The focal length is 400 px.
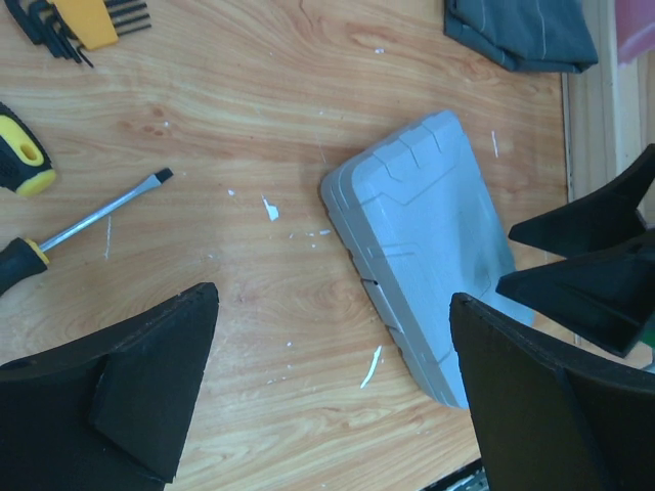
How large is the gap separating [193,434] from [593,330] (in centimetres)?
24.5

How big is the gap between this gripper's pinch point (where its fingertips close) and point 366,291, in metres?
0.148

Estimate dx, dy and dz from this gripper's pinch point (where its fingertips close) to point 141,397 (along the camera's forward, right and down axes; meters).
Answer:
(-0.055, -0.045, 0.017)

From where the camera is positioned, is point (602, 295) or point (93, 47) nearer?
point (93, 47)

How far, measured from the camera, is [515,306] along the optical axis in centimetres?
31.7

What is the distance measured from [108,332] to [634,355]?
0.678 metres

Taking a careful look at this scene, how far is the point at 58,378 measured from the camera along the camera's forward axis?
66 millimetres

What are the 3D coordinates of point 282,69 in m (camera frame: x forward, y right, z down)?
(0.262, -0.034, -0.119)

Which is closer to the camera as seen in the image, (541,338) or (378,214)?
(541,338)

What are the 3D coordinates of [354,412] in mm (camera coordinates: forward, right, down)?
(287, 15, 118)

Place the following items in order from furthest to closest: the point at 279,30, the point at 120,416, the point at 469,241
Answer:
the point at 469,241 > the point at 279,30 > the point at 120,416

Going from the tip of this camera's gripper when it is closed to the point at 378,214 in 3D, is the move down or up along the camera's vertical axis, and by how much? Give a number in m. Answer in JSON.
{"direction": "up", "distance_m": 0.039}

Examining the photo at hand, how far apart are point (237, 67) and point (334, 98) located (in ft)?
0.235

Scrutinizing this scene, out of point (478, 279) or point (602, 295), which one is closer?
point (602, 295)

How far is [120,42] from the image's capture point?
0.208 meters

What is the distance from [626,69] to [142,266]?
0.683m

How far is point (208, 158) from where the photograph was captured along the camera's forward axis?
0.765 ft

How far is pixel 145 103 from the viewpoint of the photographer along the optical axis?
215 millimetres

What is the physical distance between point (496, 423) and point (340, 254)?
18.8 cm

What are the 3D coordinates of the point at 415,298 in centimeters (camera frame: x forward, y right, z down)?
(25.8, 5.2, 3.2)

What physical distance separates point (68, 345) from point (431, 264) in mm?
217

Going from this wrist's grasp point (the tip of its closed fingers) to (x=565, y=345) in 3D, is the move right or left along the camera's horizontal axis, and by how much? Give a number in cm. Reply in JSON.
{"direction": "right", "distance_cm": 5.7}

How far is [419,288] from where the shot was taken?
0.852 ft

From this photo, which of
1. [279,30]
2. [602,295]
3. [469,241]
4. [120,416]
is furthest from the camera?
[469,241]

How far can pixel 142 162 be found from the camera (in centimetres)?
21.3

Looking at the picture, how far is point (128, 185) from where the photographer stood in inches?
8.23

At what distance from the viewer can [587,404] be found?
6.8 centimetres
